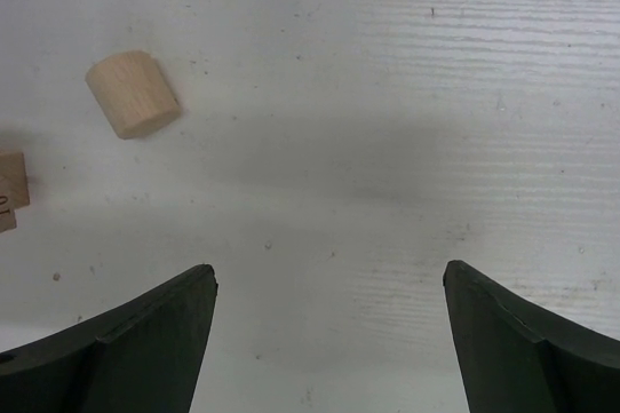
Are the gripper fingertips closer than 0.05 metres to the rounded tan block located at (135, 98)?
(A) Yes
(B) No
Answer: (B) No
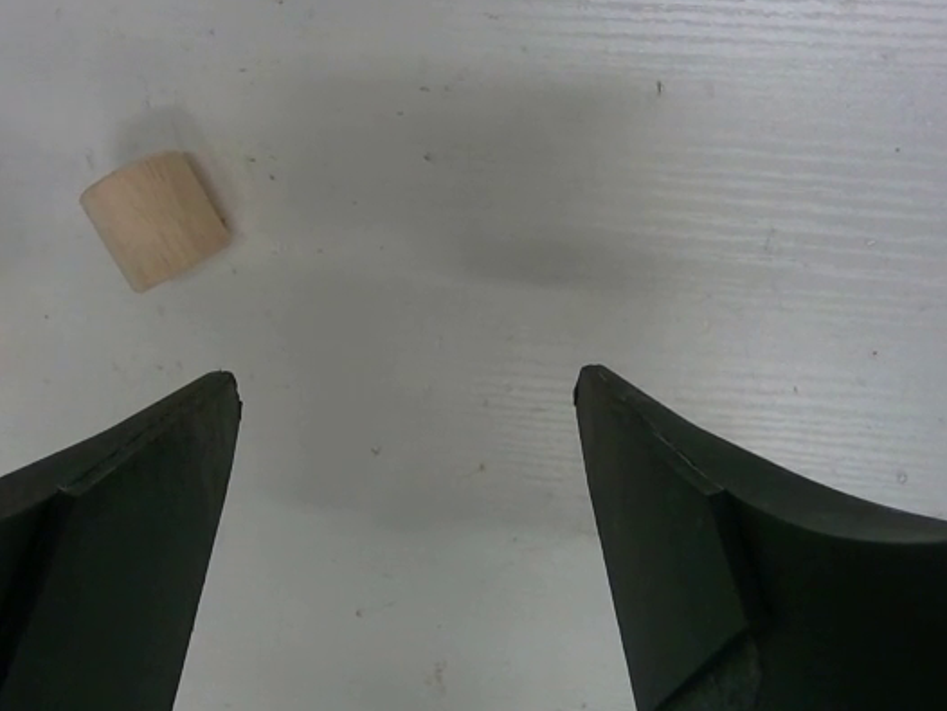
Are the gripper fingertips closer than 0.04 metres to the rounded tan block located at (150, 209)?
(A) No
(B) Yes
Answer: (A) No
